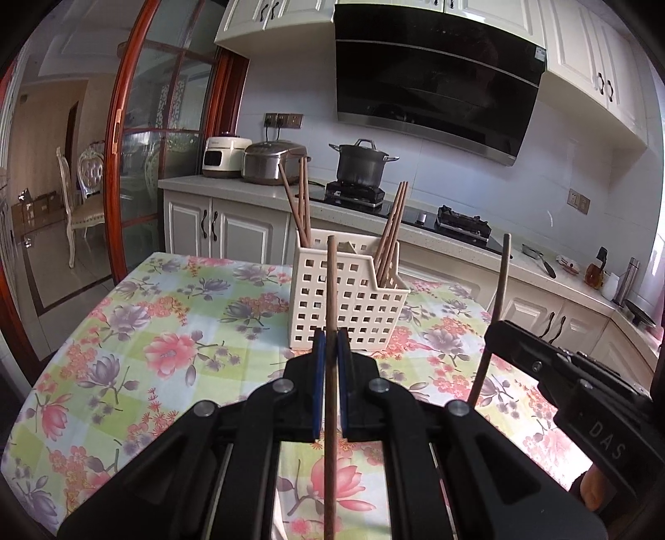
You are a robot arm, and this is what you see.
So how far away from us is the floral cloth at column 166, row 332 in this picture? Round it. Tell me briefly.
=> Close to 30 cm.
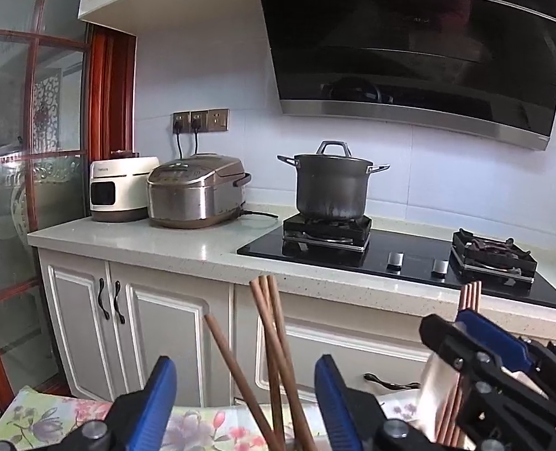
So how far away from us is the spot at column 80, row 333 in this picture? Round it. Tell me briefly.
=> Close to 95 cm.
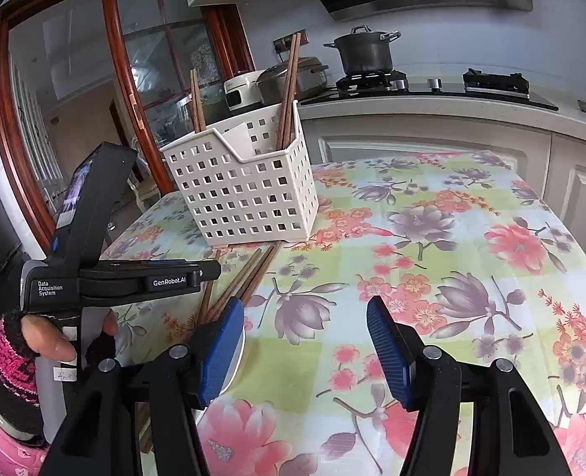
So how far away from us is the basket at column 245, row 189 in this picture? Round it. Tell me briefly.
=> Close to 26 cm.
